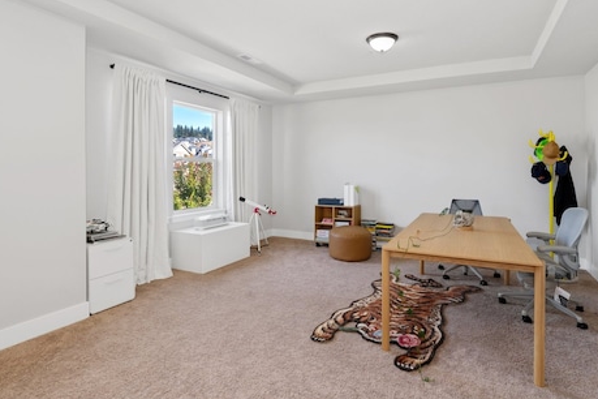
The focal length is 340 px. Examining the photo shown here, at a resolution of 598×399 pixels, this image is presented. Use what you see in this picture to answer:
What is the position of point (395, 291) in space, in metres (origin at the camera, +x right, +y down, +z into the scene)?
(0.98, 0.91, 3.40)

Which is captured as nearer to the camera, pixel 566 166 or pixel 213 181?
pixel 566 166

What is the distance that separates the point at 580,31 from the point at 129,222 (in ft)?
15.6

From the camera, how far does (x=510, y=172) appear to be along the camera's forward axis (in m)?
4.47

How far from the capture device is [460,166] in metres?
4.77

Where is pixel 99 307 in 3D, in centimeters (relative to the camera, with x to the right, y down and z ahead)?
(-171, 92, 316)

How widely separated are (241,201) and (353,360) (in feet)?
11.7

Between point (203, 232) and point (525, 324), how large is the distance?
348cm

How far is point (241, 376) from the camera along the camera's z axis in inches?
83.3

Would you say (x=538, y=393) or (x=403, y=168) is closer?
(x=538, y=393)

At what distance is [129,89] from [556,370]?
442cm

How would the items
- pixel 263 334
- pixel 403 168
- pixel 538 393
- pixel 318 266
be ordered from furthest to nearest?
pixel 403 168, pixel 318 266, pixel 263 334, pixel 538 393

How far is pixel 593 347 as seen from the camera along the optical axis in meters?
2.25

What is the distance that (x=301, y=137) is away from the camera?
604 cm

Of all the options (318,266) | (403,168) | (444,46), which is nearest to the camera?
(444,46)

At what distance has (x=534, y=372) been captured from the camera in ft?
6.26

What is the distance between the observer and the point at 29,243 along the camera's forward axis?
270 cm

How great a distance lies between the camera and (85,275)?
3064 millimetres

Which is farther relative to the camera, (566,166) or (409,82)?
(409,82)

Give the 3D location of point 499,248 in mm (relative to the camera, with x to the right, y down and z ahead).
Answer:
(1342, 321, 2171)

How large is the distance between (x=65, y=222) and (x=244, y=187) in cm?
282

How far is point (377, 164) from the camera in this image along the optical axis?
5394 millimetres

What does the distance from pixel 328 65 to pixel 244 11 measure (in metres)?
1.71
